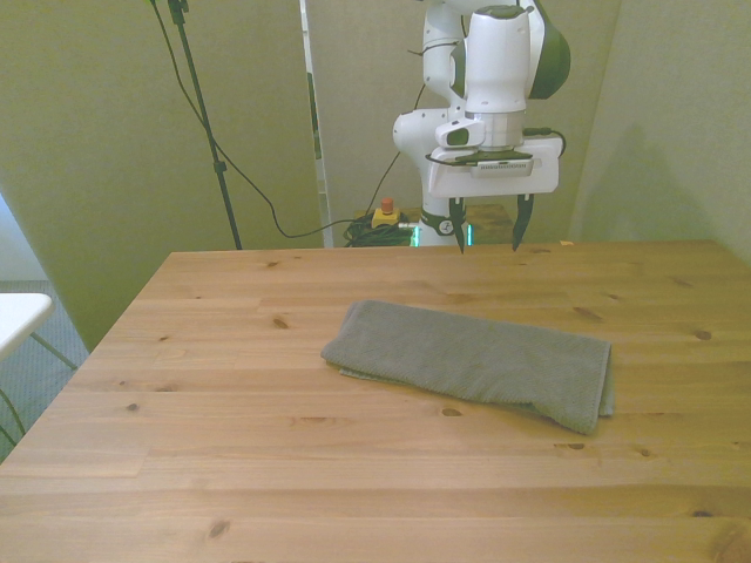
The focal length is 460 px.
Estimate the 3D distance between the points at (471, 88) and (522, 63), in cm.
7.3
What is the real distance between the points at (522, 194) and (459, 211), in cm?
10.0
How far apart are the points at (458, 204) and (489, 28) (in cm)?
24.4
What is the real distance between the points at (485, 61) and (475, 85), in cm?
3.2
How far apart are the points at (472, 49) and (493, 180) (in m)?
0.18
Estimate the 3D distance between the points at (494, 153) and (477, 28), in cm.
16.4
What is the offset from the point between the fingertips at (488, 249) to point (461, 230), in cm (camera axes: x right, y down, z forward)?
-5.0, -2.8, -2.6
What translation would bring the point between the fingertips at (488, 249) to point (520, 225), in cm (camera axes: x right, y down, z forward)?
4.3, -3.5, -3.2
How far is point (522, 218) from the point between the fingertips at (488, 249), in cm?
7.4
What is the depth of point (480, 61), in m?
0.61
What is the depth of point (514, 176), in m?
0.70
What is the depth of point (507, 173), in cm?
69.4
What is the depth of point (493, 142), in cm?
65.1
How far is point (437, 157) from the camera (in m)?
0.68
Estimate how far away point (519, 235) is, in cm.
74.7
